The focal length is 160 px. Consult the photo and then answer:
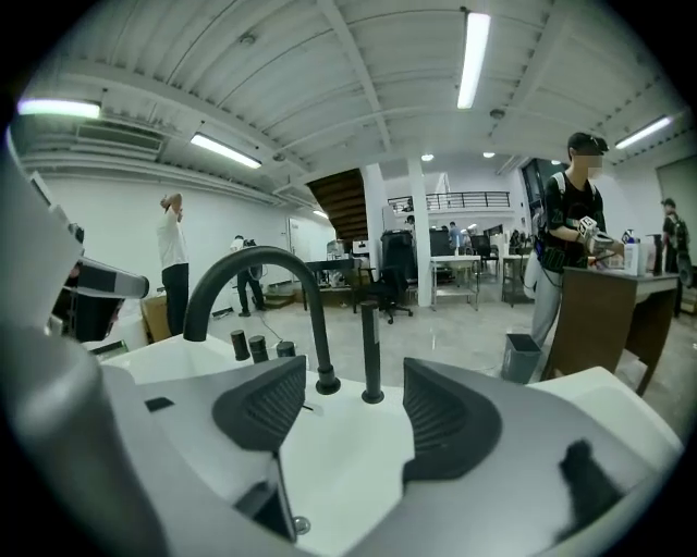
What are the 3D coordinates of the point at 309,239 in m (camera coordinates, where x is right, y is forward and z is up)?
(-1.583, 5.942, 1.406)

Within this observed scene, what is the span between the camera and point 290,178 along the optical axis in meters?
3.393

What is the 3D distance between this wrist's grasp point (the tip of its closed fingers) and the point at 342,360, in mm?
1453

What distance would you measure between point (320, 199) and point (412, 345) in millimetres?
3974

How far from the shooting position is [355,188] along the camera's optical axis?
3.703 metres

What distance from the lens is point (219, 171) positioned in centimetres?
247.5

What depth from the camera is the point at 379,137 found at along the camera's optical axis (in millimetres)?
2340

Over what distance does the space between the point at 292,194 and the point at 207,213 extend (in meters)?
2.255

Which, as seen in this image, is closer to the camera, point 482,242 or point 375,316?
point 375,316

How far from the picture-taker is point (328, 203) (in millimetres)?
4198

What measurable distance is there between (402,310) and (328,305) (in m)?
1.457

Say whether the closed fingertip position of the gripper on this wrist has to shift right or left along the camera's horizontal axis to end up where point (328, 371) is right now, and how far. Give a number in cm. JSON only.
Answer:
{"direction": "left", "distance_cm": 4.2}

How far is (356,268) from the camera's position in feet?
9.466

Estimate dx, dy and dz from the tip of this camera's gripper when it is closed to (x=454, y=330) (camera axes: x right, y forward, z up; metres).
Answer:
(1.206, 1.594, -0.566)

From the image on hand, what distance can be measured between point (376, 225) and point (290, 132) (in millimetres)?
2393

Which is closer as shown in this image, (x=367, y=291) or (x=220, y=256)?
(x=367, y=291)

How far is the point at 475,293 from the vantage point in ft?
7.039

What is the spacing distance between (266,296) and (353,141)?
3.755 m

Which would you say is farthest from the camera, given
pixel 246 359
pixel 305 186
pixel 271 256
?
pixel 305 186

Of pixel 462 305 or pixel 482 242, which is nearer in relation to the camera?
pixel 462 305

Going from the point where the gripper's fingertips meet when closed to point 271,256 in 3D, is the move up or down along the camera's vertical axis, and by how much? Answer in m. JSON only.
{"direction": "up", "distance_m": 0.080}

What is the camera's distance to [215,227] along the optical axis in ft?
9.270

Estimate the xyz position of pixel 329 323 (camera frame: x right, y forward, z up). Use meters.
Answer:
(-0.328, 2.294, -0.663)

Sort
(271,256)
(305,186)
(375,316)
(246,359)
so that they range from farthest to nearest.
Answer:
(305,186)
(246,359)
(375,316)
(271,256)

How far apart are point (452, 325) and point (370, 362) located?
6.611ft

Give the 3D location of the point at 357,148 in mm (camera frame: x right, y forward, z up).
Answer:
(103, 2648, 2449)

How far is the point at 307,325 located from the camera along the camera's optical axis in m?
2.240
